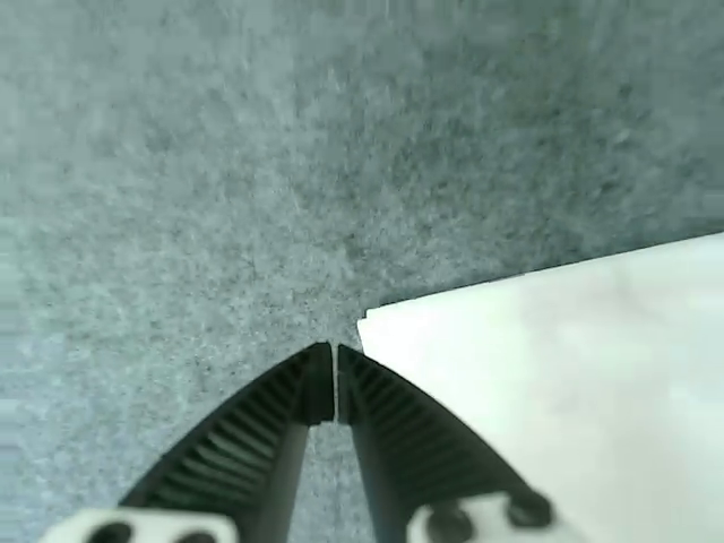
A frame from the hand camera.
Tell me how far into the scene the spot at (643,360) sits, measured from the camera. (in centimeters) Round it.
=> about 21 cm
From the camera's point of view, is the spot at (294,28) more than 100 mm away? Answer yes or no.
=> yes
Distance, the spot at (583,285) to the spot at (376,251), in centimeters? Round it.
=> about 8 cm
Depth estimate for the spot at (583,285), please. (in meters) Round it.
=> about 0.21 m
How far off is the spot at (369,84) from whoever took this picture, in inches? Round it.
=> about 8 in
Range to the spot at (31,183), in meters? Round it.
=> about 0.22 m
